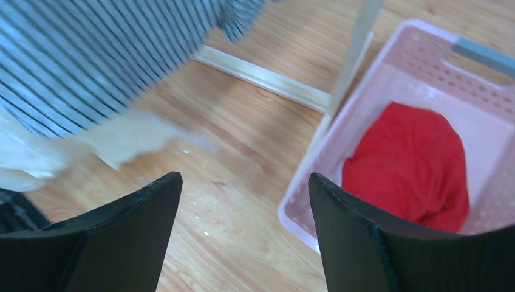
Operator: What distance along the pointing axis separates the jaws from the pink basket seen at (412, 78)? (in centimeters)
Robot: 23.7
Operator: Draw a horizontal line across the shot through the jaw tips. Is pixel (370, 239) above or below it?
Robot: below
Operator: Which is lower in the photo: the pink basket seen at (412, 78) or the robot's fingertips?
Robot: the robot's fingertips
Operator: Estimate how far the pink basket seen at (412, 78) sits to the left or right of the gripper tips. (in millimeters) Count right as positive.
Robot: 234
